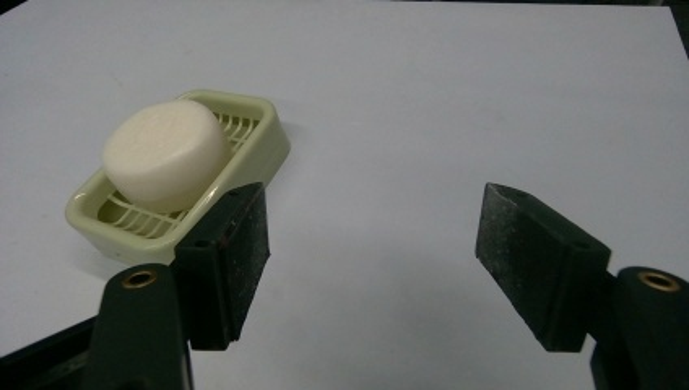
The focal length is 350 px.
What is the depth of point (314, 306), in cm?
17.5
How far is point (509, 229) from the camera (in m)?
0.088
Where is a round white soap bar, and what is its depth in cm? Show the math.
Location: (166, 153)
Edges: (126, 195), (210, 112)
Apparent span = √((210 − 126)² + (195 − 112)²) = 118 px
Actual span ≈ 6.3 cm
Distance from the camera = focal length × actual span ÷ apparent span = 350 × 6.3 ÷ 118 = 18.7 cm
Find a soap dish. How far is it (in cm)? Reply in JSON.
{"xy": [116, 236], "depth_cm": 17.6}
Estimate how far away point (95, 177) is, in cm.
20.5
